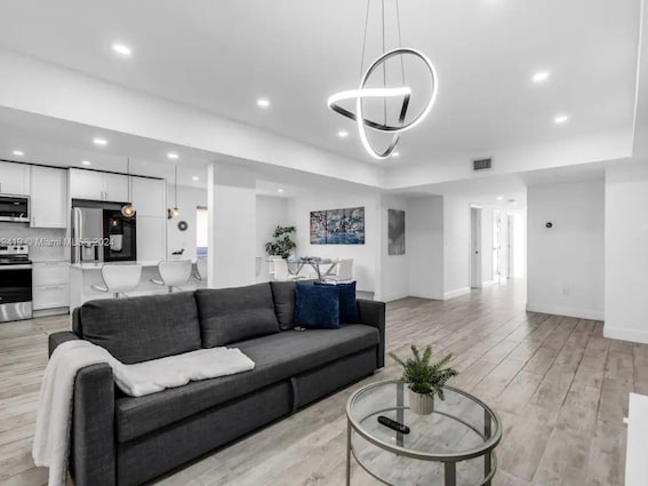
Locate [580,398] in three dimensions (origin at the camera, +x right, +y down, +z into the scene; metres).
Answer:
(2.09, 1.27, 2.77)

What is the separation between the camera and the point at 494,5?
209 centimetres

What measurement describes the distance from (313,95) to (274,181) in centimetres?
243

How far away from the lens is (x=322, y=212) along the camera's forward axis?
30.7 ft

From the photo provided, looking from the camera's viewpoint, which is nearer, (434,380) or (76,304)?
(434,380)

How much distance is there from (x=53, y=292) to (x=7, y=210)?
57.5 inches

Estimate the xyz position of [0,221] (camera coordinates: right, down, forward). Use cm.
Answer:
(-515, -35, 582)

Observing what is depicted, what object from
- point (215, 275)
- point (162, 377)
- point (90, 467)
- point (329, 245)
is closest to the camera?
point (90, 467)

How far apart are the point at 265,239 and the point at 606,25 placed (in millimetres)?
8494

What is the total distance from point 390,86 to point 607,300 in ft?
13.5

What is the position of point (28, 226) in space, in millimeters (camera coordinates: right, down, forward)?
(-5004, -272, 6162)

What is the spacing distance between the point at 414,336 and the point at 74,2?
14.9 ft

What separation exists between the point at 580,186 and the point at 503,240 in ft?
18.3

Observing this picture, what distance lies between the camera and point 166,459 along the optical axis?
75.1 inches

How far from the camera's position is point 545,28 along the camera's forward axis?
2294mm

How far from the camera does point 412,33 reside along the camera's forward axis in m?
2.43

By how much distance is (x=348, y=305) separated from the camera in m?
3.42

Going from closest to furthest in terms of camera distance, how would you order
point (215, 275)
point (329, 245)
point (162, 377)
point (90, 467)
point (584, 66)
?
point (90, 467) < point (162, 377) < point (584, 66) < point (215, 275) < point (329, 245)

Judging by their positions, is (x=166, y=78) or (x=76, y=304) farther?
(x=76, y=304)

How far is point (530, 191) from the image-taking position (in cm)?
610

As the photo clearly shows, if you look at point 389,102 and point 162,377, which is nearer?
point 162,377

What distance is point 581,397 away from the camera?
9.17ft

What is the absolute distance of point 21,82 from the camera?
2820 mm
